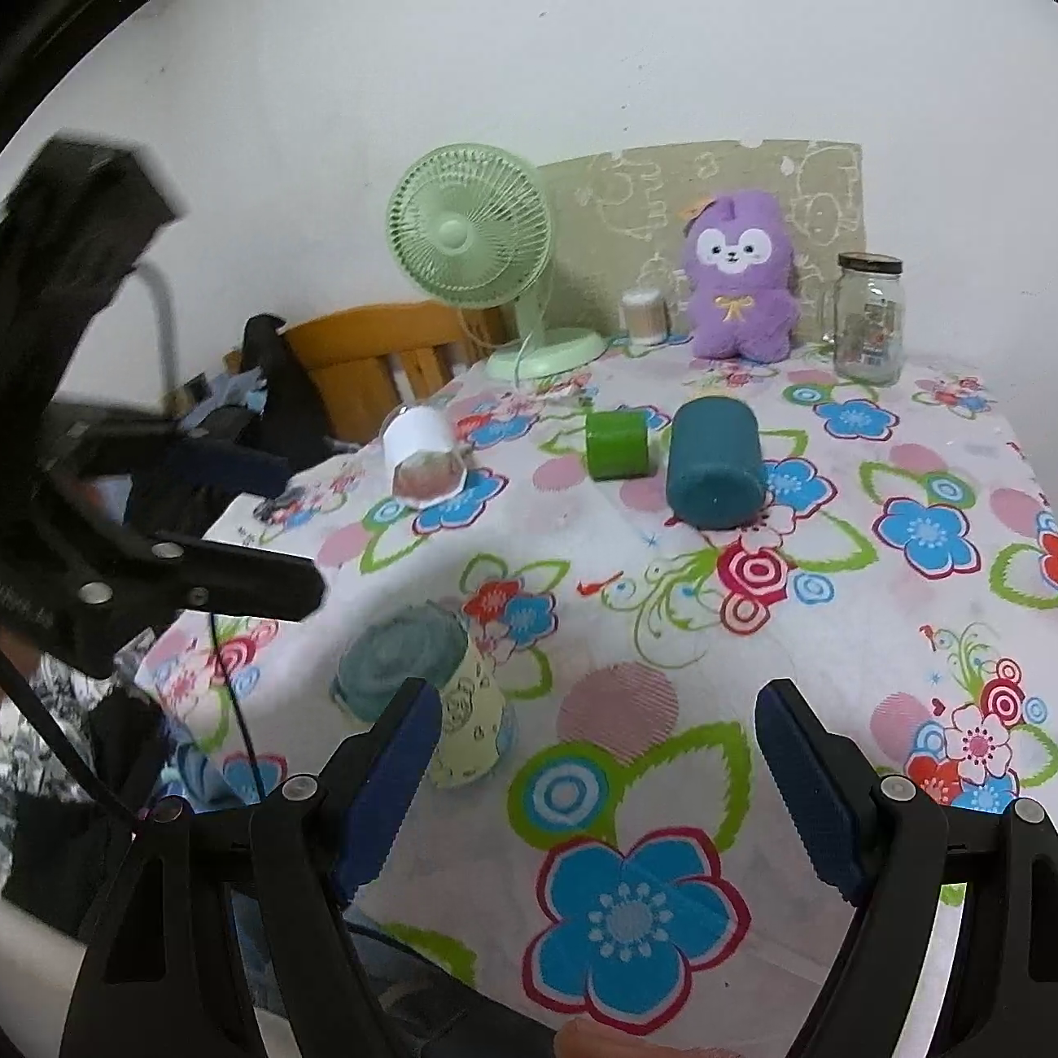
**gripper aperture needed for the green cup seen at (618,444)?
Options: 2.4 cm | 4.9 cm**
4.9 cm

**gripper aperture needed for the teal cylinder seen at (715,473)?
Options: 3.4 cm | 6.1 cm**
6.1 cm

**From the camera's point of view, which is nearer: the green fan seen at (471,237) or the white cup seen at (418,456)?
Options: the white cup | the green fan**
the white cup

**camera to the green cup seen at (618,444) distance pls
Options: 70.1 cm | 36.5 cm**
36.5 cm

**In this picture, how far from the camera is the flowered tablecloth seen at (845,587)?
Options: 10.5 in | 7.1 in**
10.5 in

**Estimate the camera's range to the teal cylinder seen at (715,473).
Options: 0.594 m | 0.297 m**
0.297 m

